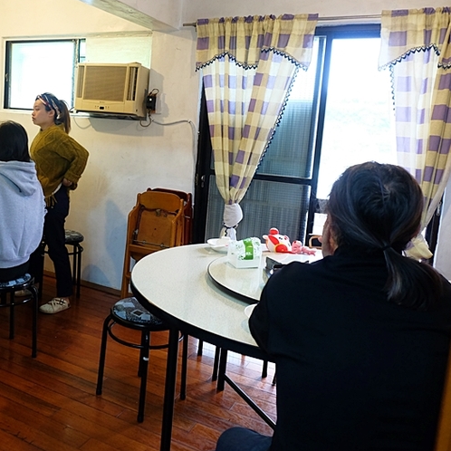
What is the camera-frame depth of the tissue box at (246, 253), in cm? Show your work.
Edges: (227, 252), (262, 252)
Real size parallel to the image plane ≈ 14.6 cm
Size in the image = 262 - 227 = 35 px
Focal length ≈ 490 px
Distance = focal length * real size / size in the image = 490 * 14.6 / 35 = 204.4 cm
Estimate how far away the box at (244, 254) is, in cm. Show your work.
Edges: (227, 252), (262, 252)
Real size parallel to the image plane ≈ 14.7 cm
Size in the image = 262 - 227 = 35 px
Distance = focal length * real size / size in the image = 490 * 14.7 / 35 = 205.8 cm
